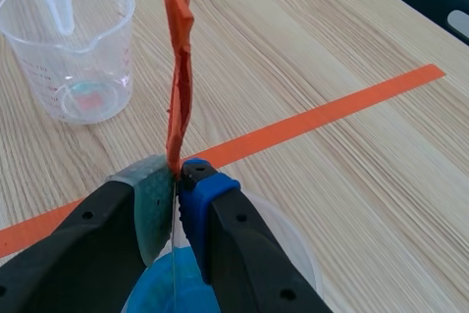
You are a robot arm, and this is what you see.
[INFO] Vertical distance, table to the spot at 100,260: 155 mm.
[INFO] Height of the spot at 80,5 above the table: 66 mm.
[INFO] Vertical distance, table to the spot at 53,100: 34 mm.
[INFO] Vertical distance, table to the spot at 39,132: 0 mm.
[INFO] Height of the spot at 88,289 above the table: 155 mm.
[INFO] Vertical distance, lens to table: 239 mm.
